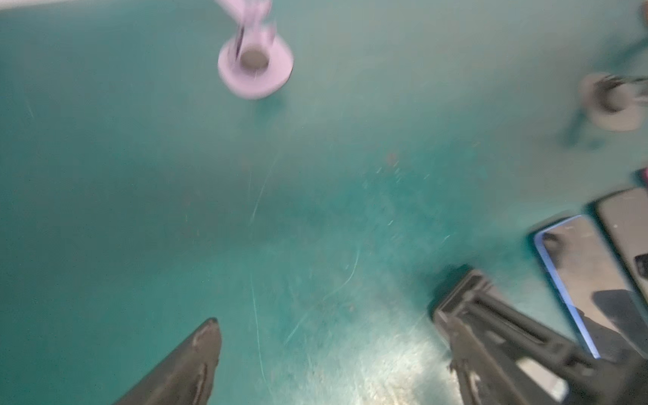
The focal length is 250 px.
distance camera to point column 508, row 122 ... 0.305 m
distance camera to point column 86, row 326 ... 0.236 m
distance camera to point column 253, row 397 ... 0.226 m
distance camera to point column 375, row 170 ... 0.282 m
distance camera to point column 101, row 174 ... 0.270 m
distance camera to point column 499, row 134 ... 0.300 m
